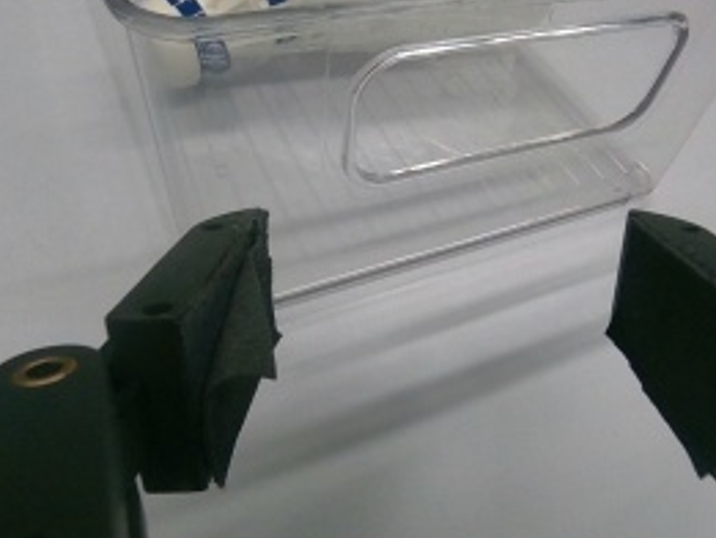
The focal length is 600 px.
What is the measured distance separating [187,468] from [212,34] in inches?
2.41

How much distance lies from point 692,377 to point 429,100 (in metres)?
0.154

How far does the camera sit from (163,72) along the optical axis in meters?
0.098

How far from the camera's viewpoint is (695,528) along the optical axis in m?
0.130

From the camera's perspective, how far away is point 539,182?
19.5cm

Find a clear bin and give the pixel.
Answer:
(481, 113)

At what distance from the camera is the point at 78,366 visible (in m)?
0.075

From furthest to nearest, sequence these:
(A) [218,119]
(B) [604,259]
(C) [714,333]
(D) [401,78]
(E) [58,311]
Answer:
(D) [401,78] → (B) [604,259] → (E) [58,311] → (A) [218,119] → (C) [714,333]

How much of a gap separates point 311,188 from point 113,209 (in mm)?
56

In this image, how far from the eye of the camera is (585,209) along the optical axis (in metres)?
0.189

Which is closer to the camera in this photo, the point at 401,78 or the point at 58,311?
the point at 58,311

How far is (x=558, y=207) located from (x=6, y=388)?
0.161 meters

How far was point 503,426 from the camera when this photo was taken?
14.2 centimetres

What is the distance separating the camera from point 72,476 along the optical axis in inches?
2.33

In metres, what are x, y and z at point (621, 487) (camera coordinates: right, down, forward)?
(0.063, 0.052, 0.135)

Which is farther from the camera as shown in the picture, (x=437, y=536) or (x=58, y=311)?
(x=58, y=311)

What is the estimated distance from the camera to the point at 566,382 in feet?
0.494

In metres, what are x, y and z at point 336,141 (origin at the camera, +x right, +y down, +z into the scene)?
(-0.004, -0.027, 0.130)
